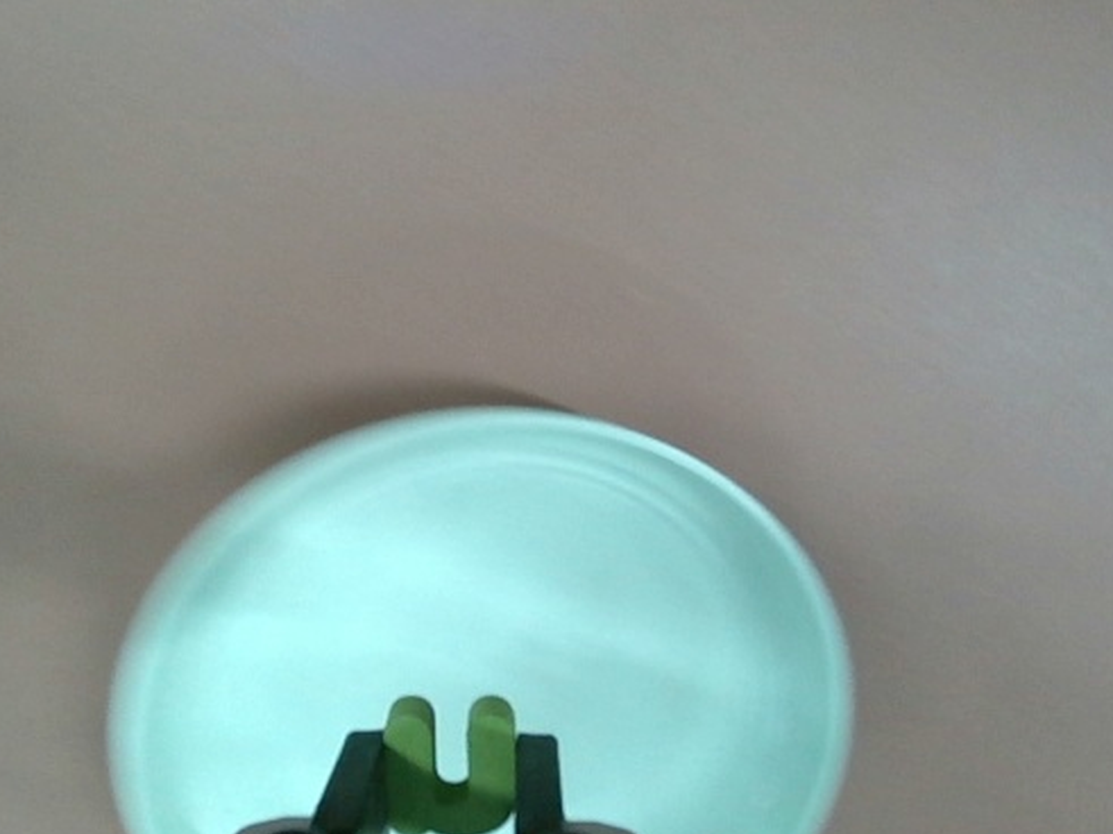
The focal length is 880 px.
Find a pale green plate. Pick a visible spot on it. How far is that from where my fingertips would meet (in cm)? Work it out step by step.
Where the fingertips would meet: pixel (455, 789), depth ≈ 16.4 cm
Pale green plate: pixel (545, 558), depth ≈ 24.5 cm
Ahead = object depth - fingertip depth = 24.5 - 16.4 = 8.1 cm
Right of the fingertips ≈ 2.0 cm
Down from the fingertips ≈ -3.5 cm
Total distance = √(ahead² + right² + down²) = √(8.1² + 2.0² + (-3.5)²) = 9.0 cm
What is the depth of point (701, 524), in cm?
23.9
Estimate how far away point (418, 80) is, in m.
0.208
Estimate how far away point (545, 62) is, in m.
0.210
